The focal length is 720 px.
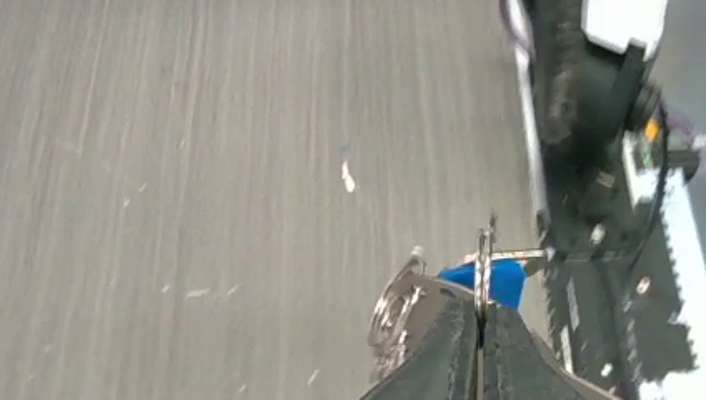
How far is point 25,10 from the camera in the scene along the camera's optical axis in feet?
2.440

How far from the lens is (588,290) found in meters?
0.532

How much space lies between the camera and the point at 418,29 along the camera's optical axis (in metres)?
0.682

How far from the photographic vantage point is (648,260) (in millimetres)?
536

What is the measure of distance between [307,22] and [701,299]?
43.3 centimetres

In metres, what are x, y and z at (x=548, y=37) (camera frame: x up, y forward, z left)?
(0.031, 0.133, -0.037)

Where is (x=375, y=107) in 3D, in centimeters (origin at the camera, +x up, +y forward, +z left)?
(8.1, 64.2, -2.2)

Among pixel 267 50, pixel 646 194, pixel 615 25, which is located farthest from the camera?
pixel 267 50

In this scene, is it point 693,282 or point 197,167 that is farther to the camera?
point 197,167

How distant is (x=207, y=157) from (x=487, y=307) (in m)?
0.525

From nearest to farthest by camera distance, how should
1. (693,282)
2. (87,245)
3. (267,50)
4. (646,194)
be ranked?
(693,282) → (646,194) → (87,245) → (267,50)

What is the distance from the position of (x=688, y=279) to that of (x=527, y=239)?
0.131 meters

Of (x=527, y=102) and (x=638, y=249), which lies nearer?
(x=638, y=249)

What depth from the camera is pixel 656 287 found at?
1.725 feet

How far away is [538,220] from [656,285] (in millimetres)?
107

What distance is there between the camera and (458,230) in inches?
22.59

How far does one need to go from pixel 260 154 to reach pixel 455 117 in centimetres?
16.8

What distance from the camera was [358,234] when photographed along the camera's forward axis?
1.914 ft

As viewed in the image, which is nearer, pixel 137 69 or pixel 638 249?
pixel 638 249

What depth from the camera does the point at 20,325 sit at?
1.911 feet

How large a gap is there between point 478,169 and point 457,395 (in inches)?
20.36

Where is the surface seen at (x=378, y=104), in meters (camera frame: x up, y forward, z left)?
(0.084, 0.643, -0.025)

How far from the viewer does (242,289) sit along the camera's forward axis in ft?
1.882
